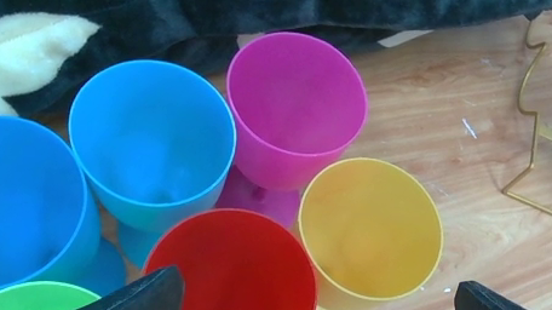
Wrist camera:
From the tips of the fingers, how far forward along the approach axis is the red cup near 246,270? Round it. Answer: That'd be 0.08 meters.
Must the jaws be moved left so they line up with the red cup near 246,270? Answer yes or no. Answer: yes
